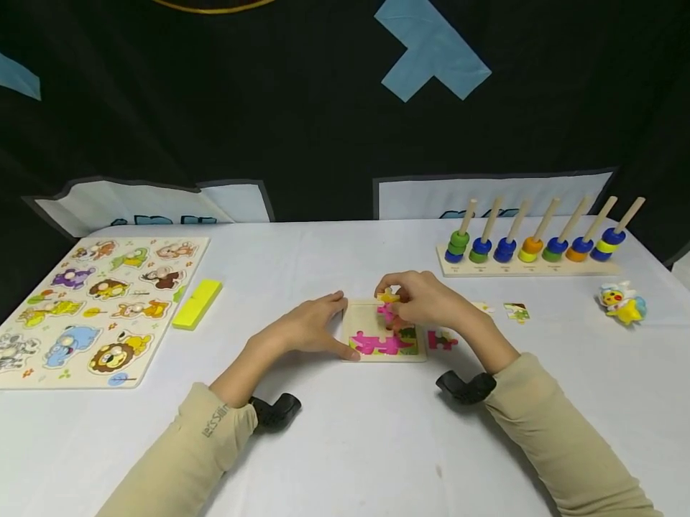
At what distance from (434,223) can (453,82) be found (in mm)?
273

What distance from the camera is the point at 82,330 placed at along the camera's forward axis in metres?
0.491

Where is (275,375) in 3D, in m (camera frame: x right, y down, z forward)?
(-0.085, 0.161, 0.436)

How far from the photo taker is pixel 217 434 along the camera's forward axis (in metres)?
0.318

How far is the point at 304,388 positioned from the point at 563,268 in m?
0.451

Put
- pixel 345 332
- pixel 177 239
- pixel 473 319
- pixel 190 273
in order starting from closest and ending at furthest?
pixel 473 319 < pixel 345 332 < pixel 190 273 < pixel 177 239

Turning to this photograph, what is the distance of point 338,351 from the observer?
1.410 feet

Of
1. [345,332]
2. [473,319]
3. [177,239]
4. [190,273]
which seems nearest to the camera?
[473,319]

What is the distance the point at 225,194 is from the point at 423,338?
42.8 cm

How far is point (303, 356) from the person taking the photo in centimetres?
45.4

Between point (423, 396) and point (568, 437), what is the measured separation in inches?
6.11

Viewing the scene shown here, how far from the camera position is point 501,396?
319mm

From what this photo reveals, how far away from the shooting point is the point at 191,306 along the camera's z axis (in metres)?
0.515

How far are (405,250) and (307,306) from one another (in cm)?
24.3

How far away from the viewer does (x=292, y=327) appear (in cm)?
39.0

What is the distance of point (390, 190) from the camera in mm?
614

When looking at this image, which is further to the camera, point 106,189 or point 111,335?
point 106,189

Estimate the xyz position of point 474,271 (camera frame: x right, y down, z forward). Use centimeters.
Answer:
(20.9, 2.3, 55.3)

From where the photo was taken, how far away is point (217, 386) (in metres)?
0.351

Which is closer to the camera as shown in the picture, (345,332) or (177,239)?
(345,332)

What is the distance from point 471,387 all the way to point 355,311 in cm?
20.0

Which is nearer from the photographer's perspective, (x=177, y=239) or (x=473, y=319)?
(x=473, y=319)

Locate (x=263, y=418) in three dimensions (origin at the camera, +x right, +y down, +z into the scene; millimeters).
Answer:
(-82, 181, 360)
